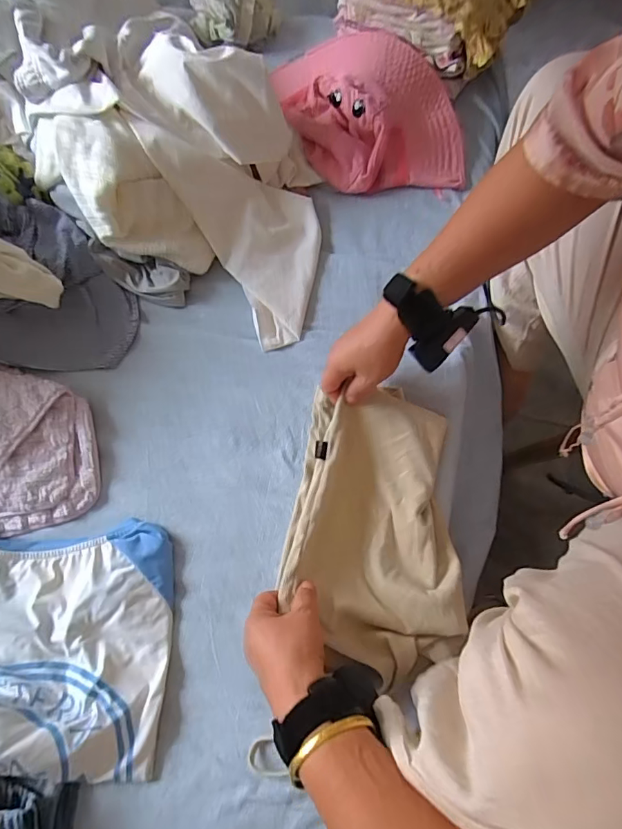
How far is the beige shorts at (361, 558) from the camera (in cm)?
48.2
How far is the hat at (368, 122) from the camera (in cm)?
64.9
